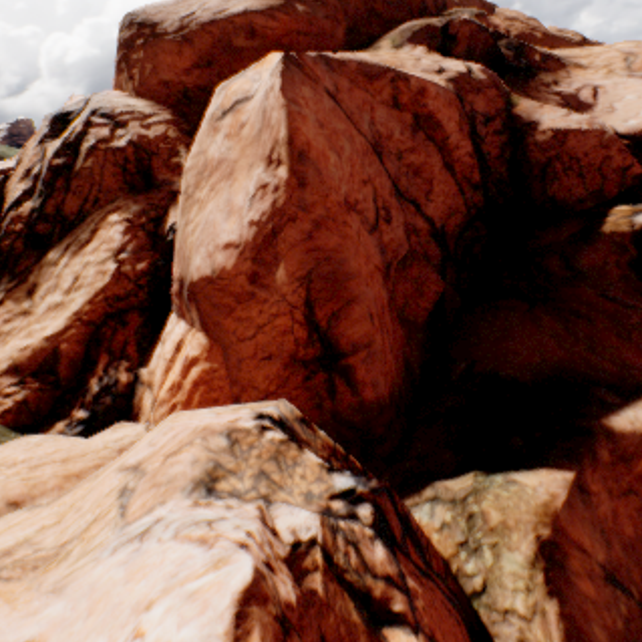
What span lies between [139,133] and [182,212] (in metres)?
7.47

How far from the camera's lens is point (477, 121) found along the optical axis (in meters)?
27.8

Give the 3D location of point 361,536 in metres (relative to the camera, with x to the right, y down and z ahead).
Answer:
(0.64, 3.18, 10.78)

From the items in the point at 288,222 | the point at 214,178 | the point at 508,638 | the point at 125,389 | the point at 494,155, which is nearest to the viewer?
the point at 508,638

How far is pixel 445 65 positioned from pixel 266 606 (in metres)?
27.0

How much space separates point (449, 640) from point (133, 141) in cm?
2499

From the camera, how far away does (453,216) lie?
26.8 metres

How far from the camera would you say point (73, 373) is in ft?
87.2

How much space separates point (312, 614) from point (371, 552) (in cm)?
204

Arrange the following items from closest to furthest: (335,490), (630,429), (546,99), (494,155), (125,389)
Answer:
(335,490), (630,429), (125,389), (494,155), (546,99)

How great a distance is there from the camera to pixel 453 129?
85.6ft

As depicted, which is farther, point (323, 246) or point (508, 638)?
point (323, 246)

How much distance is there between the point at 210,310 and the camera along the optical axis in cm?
2030

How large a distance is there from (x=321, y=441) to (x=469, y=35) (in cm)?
2682

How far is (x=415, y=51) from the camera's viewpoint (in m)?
32.4

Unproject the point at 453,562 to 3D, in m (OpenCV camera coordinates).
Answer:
(2.76, 4.79, 14.44)

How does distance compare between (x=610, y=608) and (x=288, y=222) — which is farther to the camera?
(x=288, y=222)

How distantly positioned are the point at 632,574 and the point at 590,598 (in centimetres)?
239

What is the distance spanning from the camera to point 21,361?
2663 cm

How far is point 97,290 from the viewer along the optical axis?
2652 cm

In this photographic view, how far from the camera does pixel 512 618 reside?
509 inches

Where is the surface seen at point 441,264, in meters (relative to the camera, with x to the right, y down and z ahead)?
(4.89, -2.45, 25.91)

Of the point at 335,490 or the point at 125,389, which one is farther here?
the point at 125,389
